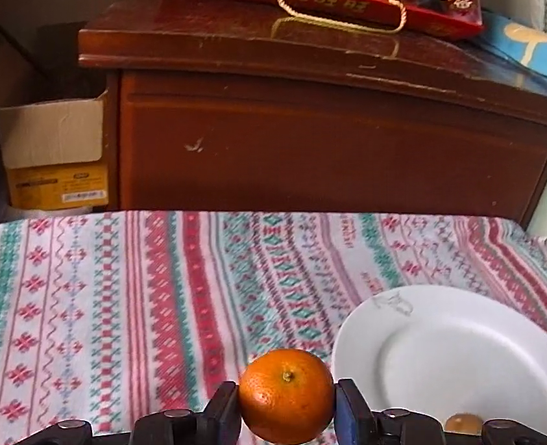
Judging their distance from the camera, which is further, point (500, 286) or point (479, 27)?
point (479, 27)

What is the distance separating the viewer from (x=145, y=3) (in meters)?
0.482

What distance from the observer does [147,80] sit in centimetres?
36.0

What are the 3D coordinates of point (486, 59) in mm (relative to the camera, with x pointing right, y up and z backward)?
(251, 202, -521)

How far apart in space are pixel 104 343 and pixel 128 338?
17 mm

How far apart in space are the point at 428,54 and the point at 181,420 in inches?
16.45

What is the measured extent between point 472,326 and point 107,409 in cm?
27.4

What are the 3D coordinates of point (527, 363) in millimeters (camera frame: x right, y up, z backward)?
(196, -105, -326)

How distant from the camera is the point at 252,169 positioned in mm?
418

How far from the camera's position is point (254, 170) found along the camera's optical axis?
420 mm

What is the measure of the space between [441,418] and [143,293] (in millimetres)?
222

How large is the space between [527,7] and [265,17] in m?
0.594

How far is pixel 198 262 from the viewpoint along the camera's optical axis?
37.4 cm

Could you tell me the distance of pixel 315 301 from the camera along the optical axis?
35.2 cm

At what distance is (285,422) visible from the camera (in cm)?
13.2

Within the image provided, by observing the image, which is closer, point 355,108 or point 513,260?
point 355,108

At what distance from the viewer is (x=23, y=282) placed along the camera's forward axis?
12.86 inches

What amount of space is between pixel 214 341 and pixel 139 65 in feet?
0.680

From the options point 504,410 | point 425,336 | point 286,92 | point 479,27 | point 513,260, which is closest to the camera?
point 504,410

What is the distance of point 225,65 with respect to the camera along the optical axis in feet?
1.151

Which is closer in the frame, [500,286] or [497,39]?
[500,286]

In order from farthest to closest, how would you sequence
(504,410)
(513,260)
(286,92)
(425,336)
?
(513,260), (286,92), (425,336), (504,410)

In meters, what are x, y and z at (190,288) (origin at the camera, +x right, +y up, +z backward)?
(-0.061, -0.048, -0.350)
